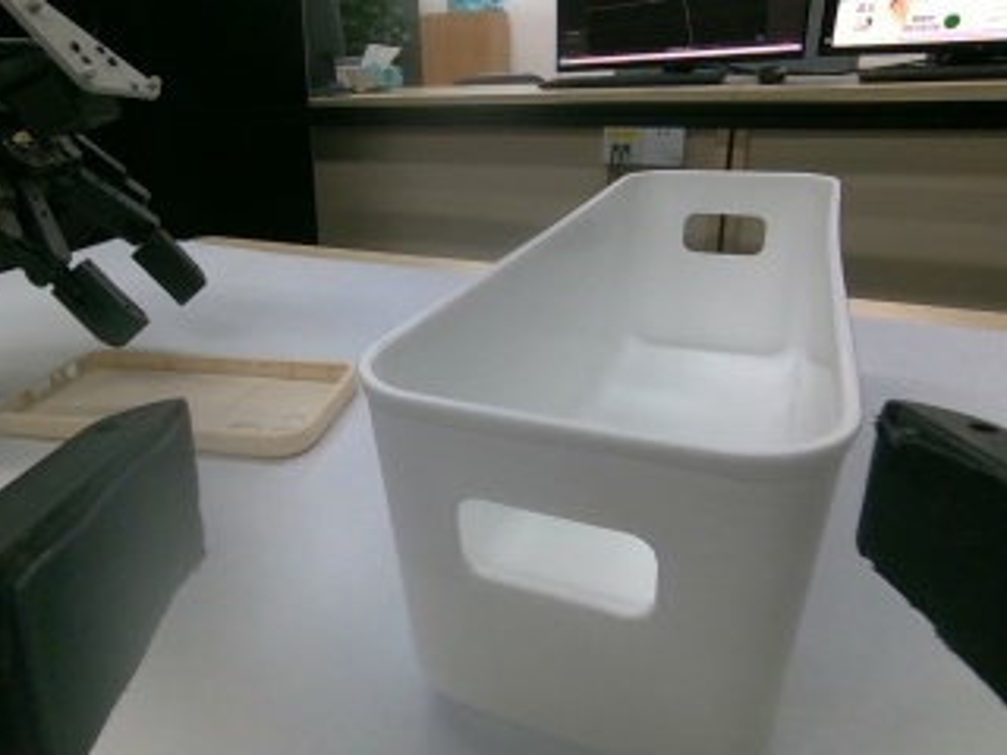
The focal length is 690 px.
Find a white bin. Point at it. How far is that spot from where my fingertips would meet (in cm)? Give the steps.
Where the fingertips would meet: at (519, 415), depth ≈ 11.2 cm
White bin: at (615, 397), depth ≈ 32.8 cm
Ahead = object depth - fingertip depth = 32.8 - 11.2 = 21.6 cm
Right of the fingertips ≈ 6.3 cm
Down from the fingertips ≈ 0.4 cm
Straight-line distance = sqrt(ahead^2 + right^2 + down^2) = sqrt(21.6^2 + 6.3^2 + 0.4^2) = 22.5 cm
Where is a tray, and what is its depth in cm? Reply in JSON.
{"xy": [262, 401], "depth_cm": 34.8}
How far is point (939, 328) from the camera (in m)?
0.386
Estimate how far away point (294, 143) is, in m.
1.439
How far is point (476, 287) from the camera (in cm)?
19.6
